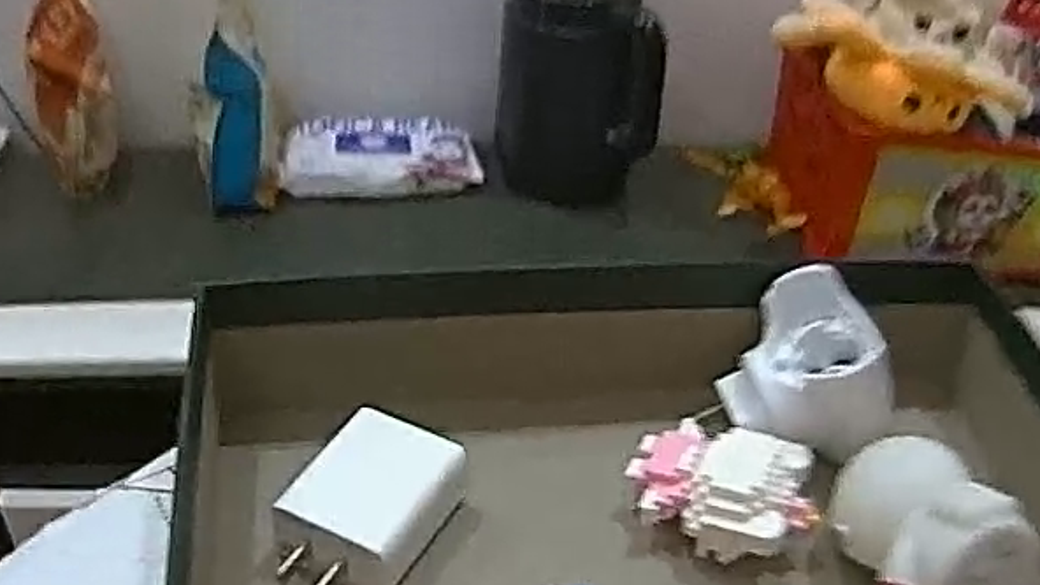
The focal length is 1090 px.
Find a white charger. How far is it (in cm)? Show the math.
Pixel: (373, 498)
Endpoints: (317, 569), (423, 429)
Apparent span = √((423 - 317)² + (569 - 429)²) = 176 px
Real span ≈ 5.4 cm
Distance = focal length · real span / apparent span = 1090 · 5.4 / 176 = 33.4 cm
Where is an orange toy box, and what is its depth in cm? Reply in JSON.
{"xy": [1018, 211], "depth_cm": 93.9}
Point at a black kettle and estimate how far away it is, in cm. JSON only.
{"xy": [578, 69], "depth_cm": 94.8}
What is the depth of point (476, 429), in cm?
36.8
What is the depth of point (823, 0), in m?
0.905
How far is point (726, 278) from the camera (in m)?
0.355
